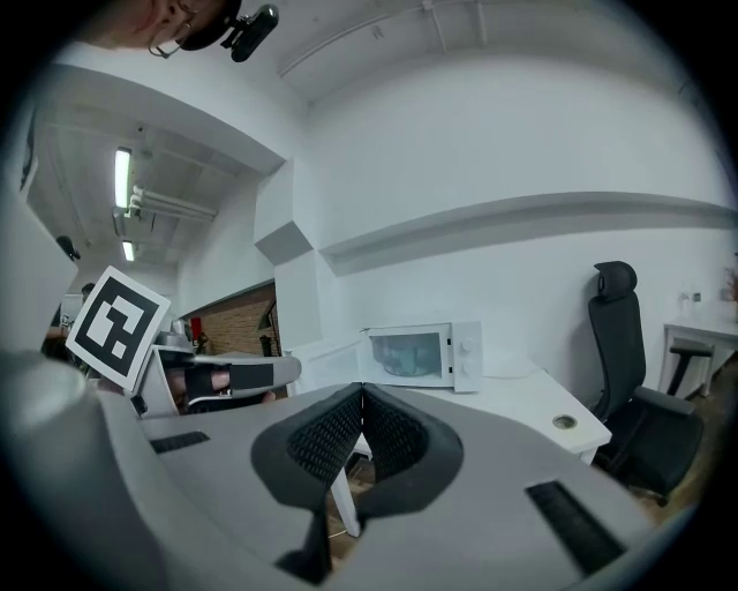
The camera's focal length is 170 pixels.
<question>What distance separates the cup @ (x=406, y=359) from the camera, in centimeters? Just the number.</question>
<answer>66.1</answer>
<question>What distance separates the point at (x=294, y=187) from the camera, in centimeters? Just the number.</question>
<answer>86.5</answer>
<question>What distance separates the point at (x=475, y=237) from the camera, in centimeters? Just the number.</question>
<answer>76.2</answer>
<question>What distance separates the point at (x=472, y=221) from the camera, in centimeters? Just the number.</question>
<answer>76.7</answer>
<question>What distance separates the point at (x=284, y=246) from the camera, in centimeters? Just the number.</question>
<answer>98.4</answer>
